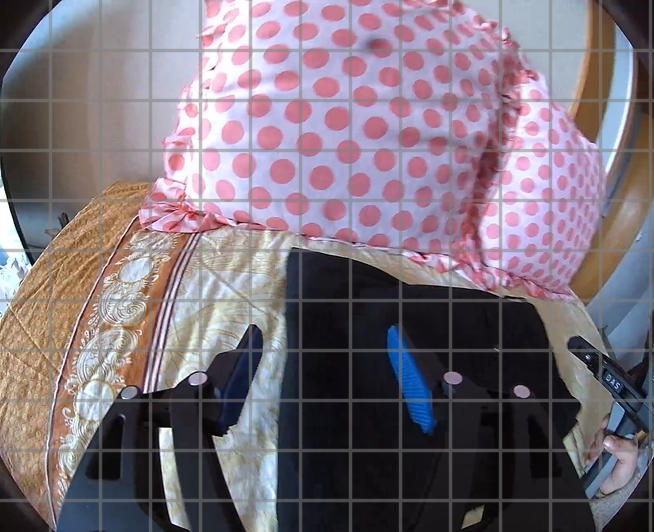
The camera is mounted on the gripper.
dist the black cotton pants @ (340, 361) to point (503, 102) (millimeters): 453
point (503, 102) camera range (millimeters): 268
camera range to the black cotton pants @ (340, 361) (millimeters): 177
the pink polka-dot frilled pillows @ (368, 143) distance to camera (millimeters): 261
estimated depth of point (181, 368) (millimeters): 163
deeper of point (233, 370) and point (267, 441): point (267, 441)
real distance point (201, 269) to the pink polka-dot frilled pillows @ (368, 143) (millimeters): 231
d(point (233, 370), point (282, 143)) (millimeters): 244
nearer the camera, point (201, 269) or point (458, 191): point (201, 269)
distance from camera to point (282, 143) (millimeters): 250
